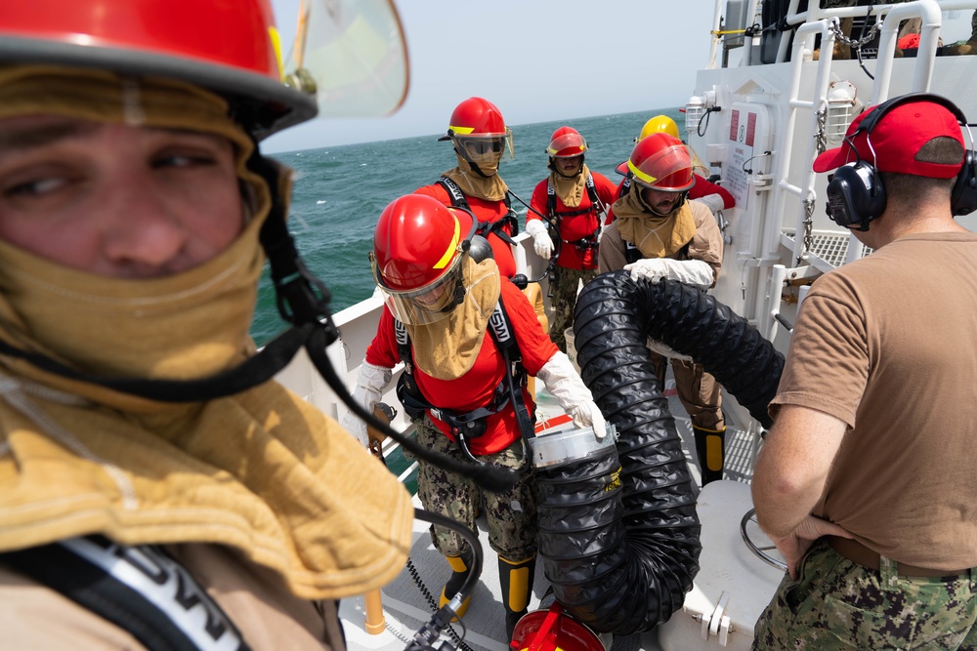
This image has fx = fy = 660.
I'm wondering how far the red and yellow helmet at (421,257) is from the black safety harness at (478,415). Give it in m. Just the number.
0.5

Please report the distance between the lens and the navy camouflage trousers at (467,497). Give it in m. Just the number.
1.9

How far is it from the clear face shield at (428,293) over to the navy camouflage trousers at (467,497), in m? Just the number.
0.6

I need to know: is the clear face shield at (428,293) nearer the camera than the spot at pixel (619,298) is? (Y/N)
Y

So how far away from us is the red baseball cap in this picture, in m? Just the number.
1.3

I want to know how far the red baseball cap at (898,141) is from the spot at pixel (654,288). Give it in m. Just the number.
1.0

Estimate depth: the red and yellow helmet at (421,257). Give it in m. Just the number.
1.7

